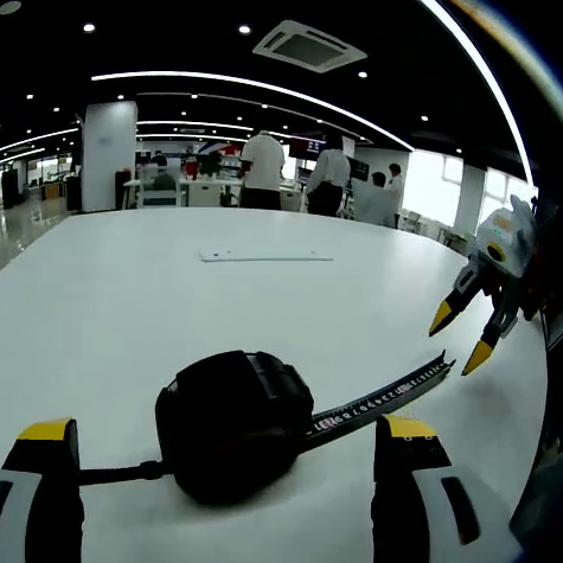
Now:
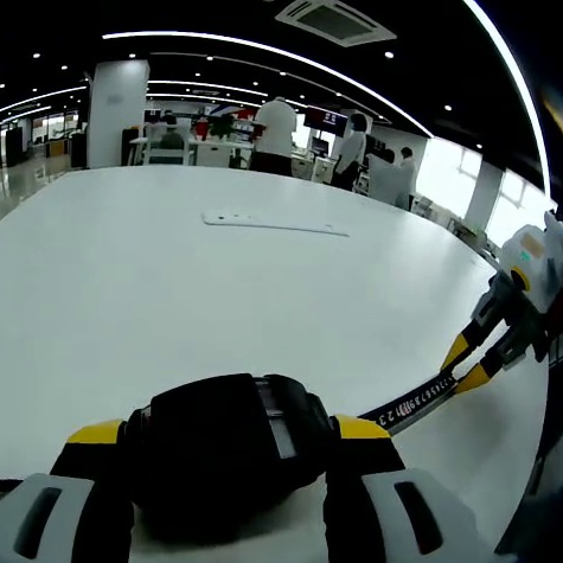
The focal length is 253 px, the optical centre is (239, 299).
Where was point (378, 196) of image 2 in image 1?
[366, 218]
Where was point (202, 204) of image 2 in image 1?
[199, 243]
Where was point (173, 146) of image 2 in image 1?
[165, 187]
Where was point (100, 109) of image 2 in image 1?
[92, 152]
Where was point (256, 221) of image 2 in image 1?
[251, 254]
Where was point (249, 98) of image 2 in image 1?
[234, 134]
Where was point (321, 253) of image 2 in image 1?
[312, 277]
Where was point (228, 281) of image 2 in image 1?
[229, 309]
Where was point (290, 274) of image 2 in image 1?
[285, 298]
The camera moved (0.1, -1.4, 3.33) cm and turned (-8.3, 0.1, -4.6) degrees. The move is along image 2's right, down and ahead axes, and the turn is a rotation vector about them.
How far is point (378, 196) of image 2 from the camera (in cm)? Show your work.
Same point in image 1: (366, 218)
Lens distortion: too large to triangulate
Estimated depth ~ 129.9 cm
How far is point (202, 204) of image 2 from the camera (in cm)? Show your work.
Same point in image 1: (199, 243)
Lens distortion: small
With the camera's turn undone = (199, 243) rotated by (8.3, -0.1, 4.6) degrees = (203, 200)
Parallax in y = 200 - 204 = -4 px, too small to triangulate
Estimated depth ~ 46.3 cm
